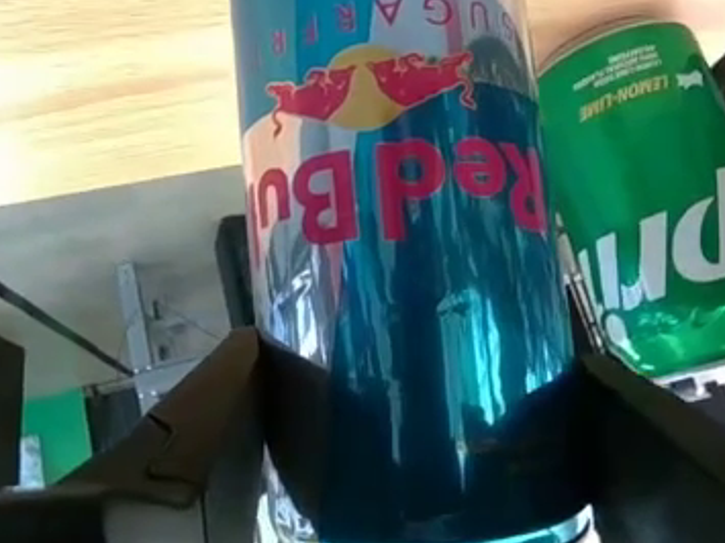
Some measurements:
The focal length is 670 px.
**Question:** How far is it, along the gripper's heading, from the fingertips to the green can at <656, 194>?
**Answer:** The green can at <656, 194>: 11.0 cm.

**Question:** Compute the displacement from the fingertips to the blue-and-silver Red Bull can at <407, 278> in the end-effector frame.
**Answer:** 0.5 cm to the left, 2.3 cm up and 1.2 cm back in the hand's frame.

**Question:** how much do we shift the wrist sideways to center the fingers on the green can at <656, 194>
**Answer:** 8.0 cm to the right, more or less.

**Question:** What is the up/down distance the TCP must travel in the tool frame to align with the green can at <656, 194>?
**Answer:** Just 0.4 cm up.

